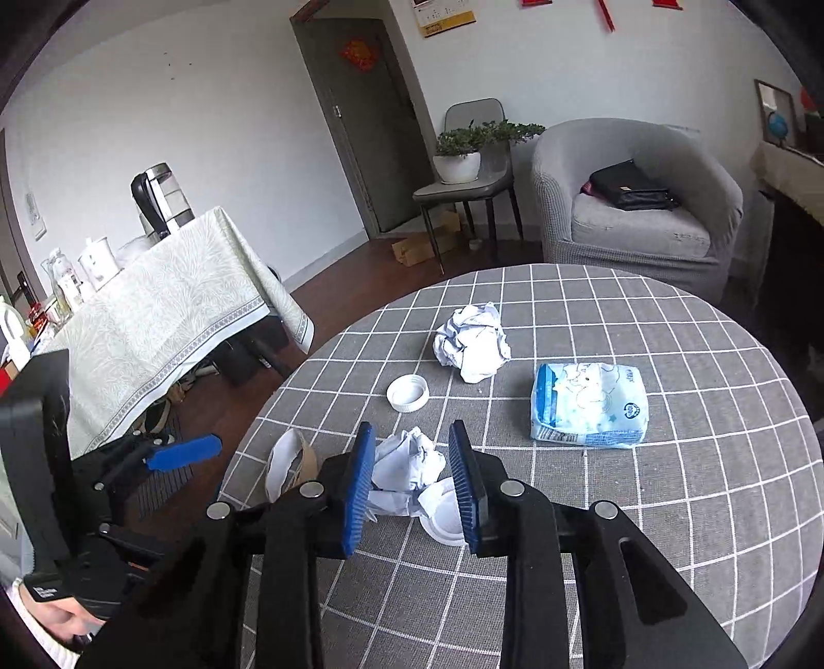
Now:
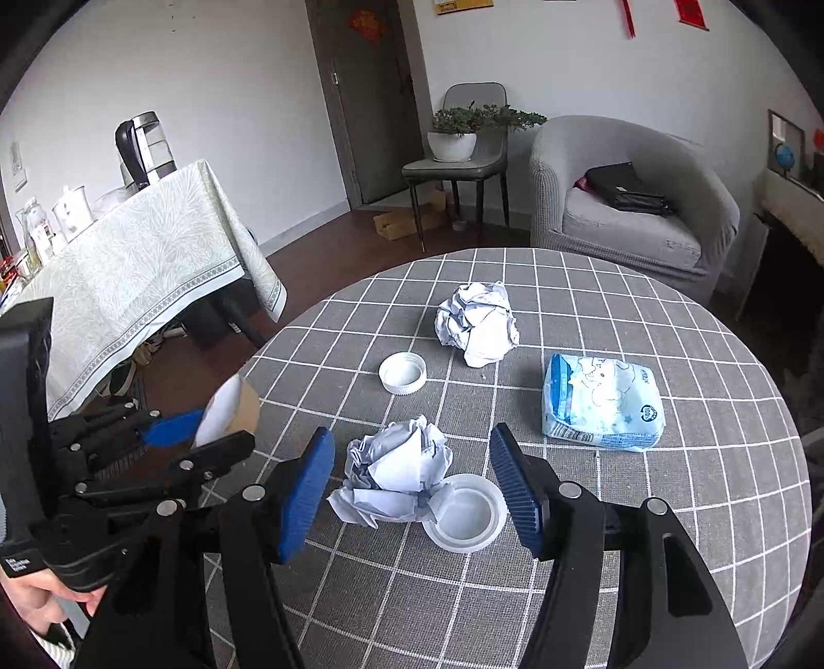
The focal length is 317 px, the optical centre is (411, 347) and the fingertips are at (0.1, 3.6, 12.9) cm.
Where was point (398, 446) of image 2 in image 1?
[390, 452]
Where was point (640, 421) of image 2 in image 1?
[623, 418]
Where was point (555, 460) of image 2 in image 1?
[544, 461]
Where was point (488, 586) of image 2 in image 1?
[479, 575]
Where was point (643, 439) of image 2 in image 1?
[627, 436]
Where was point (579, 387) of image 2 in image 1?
[563, 392]
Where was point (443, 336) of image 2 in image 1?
[441, 358]
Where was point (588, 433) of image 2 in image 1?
[572, 434]
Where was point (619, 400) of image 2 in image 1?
[604, 400]
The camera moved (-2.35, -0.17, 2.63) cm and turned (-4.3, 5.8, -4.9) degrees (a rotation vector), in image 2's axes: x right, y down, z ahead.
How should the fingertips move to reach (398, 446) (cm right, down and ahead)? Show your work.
In image 1: (390, 452)
Lens distortion: small
With the camera's turn undone = (390, 452) rotated by (4.3, -5.8, 4.9) degrees = (350, 424)
Disparity in x = 350 − 398 = -48 px
Pixels from centre = 350 − 411 = -61 px
Depth = (focal length × move right − pixels from centre × move ahead) ÷ disparity = (317 × (-2.35) − (-61) × 2.63) ÷ (-48) = (-744.95 − (-160.43)) ÷ (-48) = -584.52 ÷ (-48) = 12.2 cm
Right of the camera ≈ -0.5 cm
Down from the camera ≈ 4.0 cm
Offset = (right, down, depth) − fingertips = (-0.5, 4.0, 12.2) − (0.1, 3.6, 12.9) = (-0.6, 0.4, -0.7) cm
Between the fingers? yes
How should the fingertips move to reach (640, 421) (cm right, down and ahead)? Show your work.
In image 1: (623, 418)
Lens distortion: too large to triangulate
Depth by eye ≈ 13.9 cm
Right of the camera ≈ 12.8 cm
Down from the camera ≈ 4.1 cm
Offset = (right, down, depth) − fingertips = (12.8, 4.1, 13.9) − (0.1, 3.6, 12.9) = (12.7, 0.5, 1.0) cm
Between the fingers? no
